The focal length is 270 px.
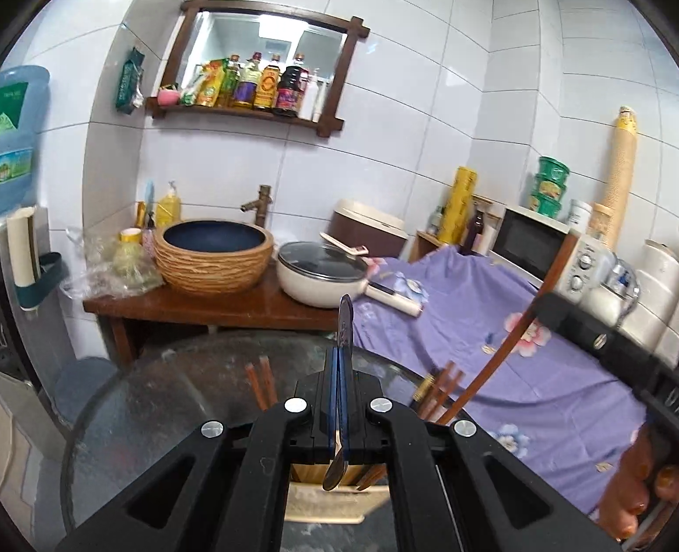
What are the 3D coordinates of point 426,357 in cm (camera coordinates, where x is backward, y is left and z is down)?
(-72.6, -25.3, 23.7)

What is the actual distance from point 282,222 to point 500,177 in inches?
38.76

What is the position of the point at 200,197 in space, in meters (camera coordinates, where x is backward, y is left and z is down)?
(-0.915, 0.540, -0.310)

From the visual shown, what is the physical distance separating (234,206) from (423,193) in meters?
0.853

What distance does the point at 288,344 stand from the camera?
0.615 metres

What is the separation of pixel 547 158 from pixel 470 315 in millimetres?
688

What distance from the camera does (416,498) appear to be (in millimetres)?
41

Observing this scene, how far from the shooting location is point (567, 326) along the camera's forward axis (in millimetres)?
87

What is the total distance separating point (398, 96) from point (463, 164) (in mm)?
488

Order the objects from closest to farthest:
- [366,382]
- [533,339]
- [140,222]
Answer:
[366,382] < [533,339] < [140,222]

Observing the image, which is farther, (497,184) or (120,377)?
(497,184)

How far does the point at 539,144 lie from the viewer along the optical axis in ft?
2.691

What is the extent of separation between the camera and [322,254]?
2.776 feet

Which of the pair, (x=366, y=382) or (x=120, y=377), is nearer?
(x=366, y=382)

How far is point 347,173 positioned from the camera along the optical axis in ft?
3.472

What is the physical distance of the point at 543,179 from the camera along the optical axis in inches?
29.60

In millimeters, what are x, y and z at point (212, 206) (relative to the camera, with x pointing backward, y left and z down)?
(-948, 497, -274)

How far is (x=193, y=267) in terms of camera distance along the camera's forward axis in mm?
607

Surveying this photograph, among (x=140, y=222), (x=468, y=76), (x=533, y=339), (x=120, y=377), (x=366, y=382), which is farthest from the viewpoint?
(x=468, y=76)

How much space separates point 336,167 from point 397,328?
0.676 metres

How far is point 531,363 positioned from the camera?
599mm

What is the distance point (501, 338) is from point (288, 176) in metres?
0.961

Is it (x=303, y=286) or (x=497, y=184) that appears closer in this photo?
(x=303, y=286)
